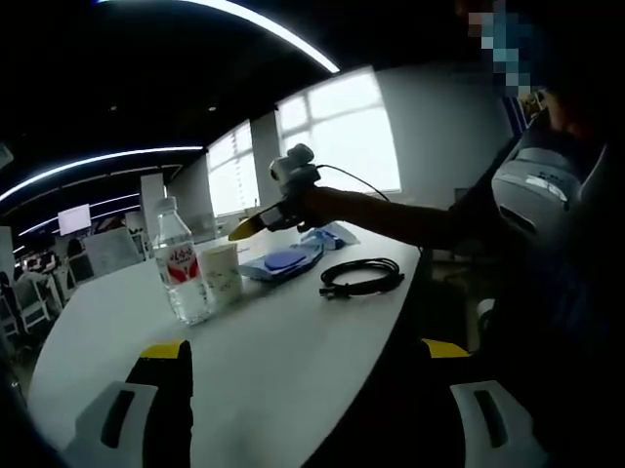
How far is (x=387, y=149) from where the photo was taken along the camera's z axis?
225.1 cm

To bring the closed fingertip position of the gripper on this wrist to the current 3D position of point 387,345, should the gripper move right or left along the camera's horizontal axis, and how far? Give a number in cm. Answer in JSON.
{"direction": "right", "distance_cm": 7.7}

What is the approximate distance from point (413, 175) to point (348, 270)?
2.268 meters

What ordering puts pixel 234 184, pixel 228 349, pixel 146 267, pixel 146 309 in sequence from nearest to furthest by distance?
pixel 228 349 < pixel 146 309 < pixel 146 267 < pixel 234 184

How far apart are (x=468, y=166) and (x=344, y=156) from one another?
1.633 metres

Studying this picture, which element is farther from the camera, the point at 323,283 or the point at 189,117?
the point at 189,117

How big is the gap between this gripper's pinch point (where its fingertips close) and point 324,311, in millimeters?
136

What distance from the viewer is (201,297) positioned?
10.18 inches

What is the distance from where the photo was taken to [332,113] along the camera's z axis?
2484 millimetres

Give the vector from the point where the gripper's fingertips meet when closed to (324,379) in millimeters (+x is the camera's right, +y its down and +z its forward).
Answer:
(14, 57, 20)

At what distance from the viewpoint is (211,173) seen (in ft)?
14.417

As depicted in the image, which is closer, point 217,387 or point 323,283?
point 217,387

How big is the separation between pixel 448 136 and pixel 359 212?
2.376 metres

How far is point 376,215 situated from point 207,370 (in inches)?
12.82

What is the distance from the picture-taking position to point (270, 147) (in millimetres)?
3173

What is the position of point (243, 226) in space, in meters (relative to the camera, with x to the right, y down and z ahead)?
(-0.108, -0.035, 0.323)

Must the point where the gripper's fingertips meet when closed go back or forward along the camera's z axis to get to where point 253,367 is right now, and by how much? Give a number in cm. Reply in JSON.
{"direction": "forward", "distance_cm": 4.2}

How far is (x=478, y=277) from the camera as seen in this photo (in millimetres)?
1716

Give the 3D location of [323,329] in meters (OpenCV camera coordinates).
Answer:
(0.015, 0.090, 0.219)

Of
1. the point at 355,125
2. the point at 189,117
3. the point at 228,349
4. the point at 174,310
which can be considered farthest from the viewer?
the point at 189,117

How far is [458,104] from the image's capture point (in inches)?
58.28

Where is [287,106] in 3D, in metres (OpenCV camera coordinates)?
(-0.377, -2.336, 2.829)

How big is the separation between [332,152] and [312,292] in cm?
276.4

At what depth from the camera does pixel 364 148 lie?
2410mm

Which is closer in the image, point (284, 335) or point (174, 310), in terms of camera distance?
point (284, 335)

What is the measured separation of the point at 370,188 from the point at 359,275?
7.919ft

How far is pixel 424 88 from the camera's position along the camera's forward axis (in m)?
1.645
